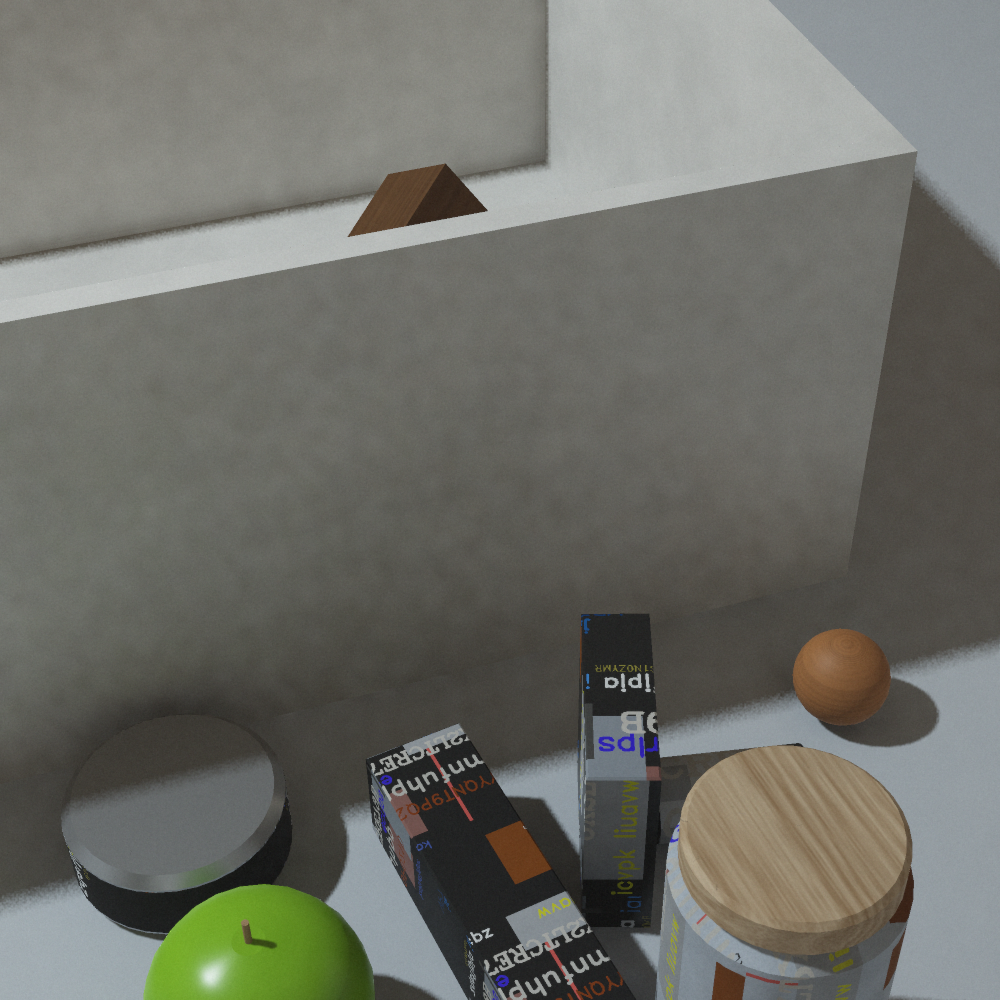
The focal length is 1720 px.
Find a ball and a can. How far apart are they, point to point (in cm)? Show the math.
Ball: pixel (841, 677), depth ~ 69.1 cm
Can: pixel (175, 818), depth ~ 64.2 cm
Gap across the image ~ 26.3 cm
Depth gap = 69.1 - 64.2 = 4.9 cm
Distance = sqrt(gap across the image**2 + depth gap**2) = sqrt(26.3**2 + 4.9**2) = 26.8 cm
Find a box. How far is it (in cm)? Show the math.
Position in the image: (617, 770)
Edges: (619, 614), (619, 926)
Apparent size = 926 - 614 = 312 px
True size ~ 11.6 cm
Distance = focal length * true size / apparent size = 1720 * 11.6 / 312 = 63.9 cm
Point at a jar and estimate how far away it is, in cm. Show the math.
Position in the image: (785, 882)
Edges: (666, 873), (911, 873)
Apparent size = 911 - 666 = 245 px
True size ~ 7.2 cm
Distance = focal length * true size / apparent size = 1720 * 7.2 / 245 = 50.5 cm
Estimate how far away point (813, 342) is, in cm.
68.3
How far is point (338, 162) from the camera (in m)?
1.01
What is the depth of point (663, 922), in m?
0.54
